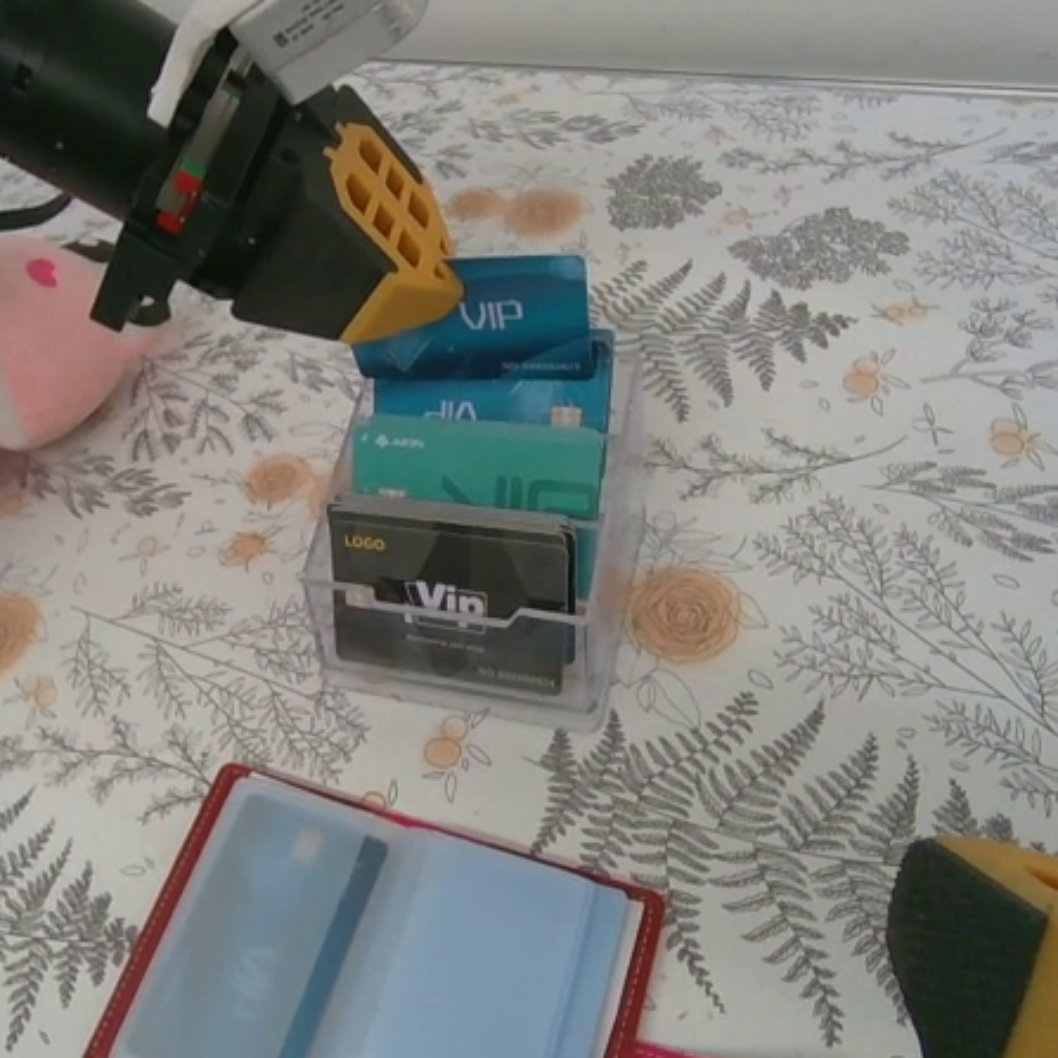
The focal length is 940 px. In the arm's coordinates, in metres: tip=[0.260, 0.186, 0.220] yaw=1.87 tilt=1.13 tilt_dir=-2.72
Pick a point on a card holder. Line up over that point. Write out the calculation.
Card holder: pixel (342, 962)
Spot straight below the gripper: below the image
Gap right in the image ≈ -0.075 m
Gap up in the image ≈ 0.042 m
Image right, in the arm's axes = (cos(yaw), sin(yaw)) = (cos(1.87), sin(1.87)) = (-0.295, 0.956)
Image up, in the arm's axes = (-sin(yaw), cos(yaw)) = (-0.956, -0.295)
Move = gap right × image right + gap up × image up = -0.075 × (-0.295, 0.956) + 0.042 × (-0.956, -0.295) = (-0.018, -0.084) m
New position = tip + move = (0.260, 0.186) + (-0.018, -0.084) = (0.242, 0.102) m
Length of the move = √((-0.018)² + (-0.084)²) = 0.086 m
Lined up already (within 0.02 m)? 0.086 ≥ 0.02, so no
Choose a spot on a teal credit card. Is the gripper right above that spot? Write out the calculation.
Teal credit card: pixel (531, 467)
Spot straight below the gripper: below the image
Gap right in the image ≈ 0.001 m
Gap up in the image ≈ 0.187 m
Image right, in the arm's axes = (cos(yaw), sin(yaw)) = (cos(1.87), sin(1.87)) = (-0.295, 0.956)
Image up, in the arm's axes = (-sin(yaw), cos(yaw)) = (-0.956, -0.295)
Move = gap right × image right + gap up × image up = 0.001 × (-0.295, 0.956) + 0.187 × (-0.956, -0.295) = (-0.179, -0.054) m
New position = tip + move = (0.260, 0.186) + (-0.179, -0.054) = (0.081, 0.132) m
Length of the move = √((-0.179)² + (-0.054)²) = 0.187 m
Lined up (within 0.02 m)? 0.187 ≥ 0.02, so no
